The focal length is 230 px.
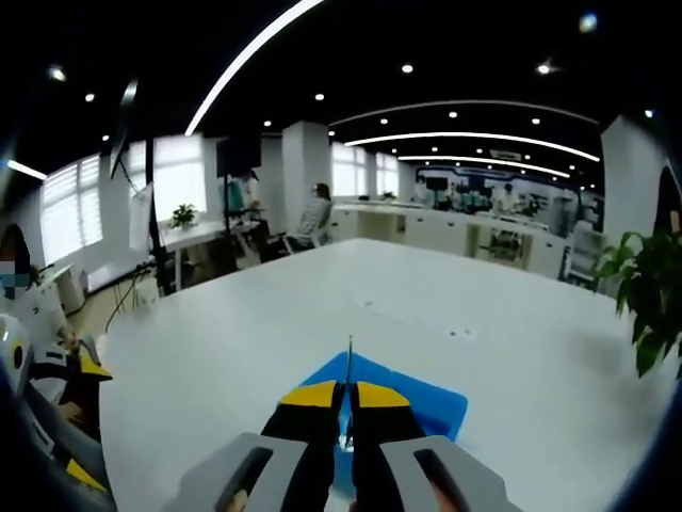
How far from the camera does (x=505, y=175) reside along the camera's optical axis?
13.724 feet

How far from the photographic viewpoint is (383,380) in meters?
0.247

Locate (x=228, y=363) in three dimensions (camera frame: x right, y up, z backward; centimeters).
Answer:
(-19.0, -14.9, -31.4)

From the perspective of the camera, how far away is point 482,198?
4461 millimetres

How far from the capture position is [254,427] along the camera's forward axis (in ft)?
0.686

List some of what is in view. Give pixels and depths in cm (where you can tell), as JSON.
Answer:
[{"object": "tweezers", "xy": [350, 361]}, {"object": "container", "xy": [426, 410], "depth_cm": 21.4}]

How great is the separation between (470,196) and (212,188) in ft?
19.292

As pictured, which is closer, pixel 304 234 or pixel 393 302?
pixel 393 302

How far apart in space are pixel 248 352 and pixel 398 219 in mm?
4048

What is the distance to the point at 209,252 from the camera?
2.448 metres

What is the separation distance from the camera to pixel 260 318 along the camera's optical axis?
17.81 inches

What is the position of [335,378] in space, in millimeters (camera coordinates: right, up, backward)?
(-12, -134, -264)

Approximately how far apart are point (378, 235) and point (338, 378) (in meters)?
3.640

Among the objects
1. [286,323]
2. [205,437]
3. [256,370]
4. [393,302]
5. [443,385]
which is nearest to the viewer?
[205,437]

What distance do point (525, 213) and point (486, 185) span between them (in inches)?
51.71

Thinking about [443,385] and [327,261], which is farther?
[327,261]

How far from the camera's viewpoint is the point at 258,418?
0.223m

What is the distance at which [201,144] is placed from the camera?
341.2 cm
